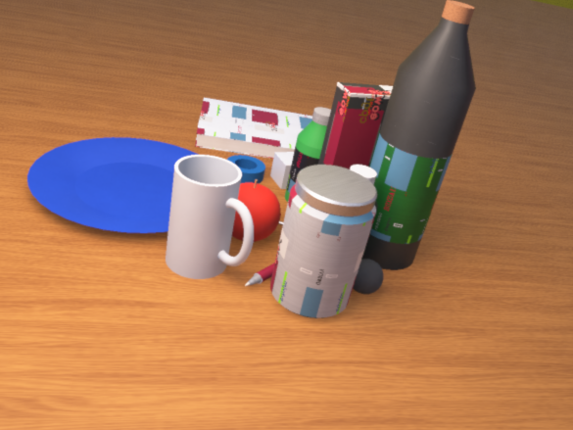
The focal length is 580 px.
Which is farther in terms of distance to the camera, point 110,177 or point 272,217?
point 110,177

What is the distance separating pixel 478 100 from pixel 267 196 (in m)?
0.954

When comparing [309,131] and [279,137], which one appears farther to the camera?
[279,137]

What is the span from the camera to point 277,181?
0.842m

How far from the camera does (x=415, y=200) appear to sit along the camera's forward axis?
2.157 ft

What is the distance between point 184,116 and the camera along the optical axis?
0.993 meters

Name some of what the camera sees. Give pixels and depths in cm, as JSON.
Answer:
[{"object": "jar", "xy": [322, 240], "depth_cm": 54.9}, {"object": "plate", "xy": [109, 182], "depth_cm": 75.5}, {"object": "bottle", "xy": [420, 137], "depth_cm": 61.9}]

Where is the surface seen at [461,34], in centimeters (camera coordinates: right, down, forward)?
(18.1, -18.7, 58.9)

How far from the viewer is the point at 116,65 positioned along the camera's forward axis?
1140mm

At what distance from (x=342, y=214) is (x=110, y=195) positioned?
1.083 feet

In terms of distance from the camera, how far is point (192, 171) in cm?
62.5

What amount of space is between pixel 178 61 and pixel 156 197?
57.7 cm

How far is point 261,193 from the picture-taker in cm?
67.6

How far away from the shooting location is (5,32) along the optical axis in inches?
46.16

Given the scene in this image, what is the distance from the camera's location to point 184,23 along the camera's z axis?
4.908 feet

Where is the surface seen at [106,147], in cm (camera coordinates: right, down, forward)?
(-24.7, -9.3, 81.6)

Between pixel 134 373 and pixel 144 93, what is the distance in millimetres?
656

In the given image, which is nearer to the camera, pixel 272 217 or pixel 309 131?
pixel 272 217
